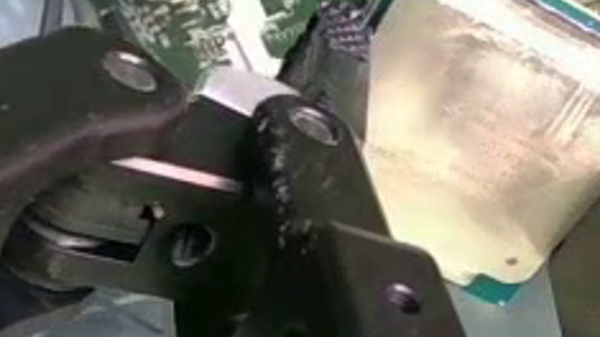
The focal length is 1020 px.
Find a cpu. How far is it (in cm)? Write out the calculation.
Pixel: (509, 113)
Edges: (368, 58), (599, 190)
Size in pixels = √((599 − 368)² + (190 − 58)²) = 266 px
Real size ≈ 4.0 cm
Depth = focal length × real size / size in pixels = 1020 × 4.0 / 266 = 15.3 cm
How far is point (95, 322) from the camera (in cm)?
37.8
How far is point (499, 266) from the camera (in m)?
0.16
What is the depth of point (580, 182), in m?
0.15
